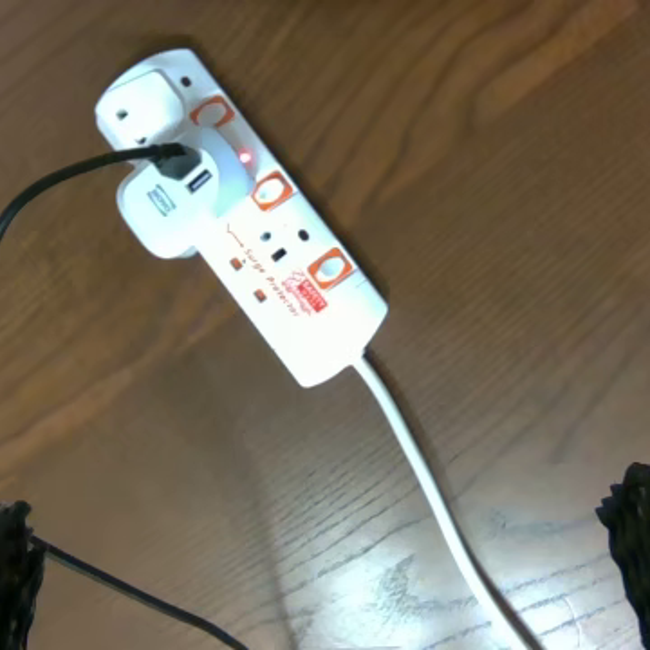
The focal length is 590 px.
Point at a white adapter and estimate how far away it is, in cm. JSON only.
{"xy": [221, 206], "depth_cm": 29.9}
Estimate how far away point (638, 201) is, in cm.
31.8
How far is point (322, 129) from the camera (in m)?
0.34
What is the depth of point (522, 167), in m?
0.33
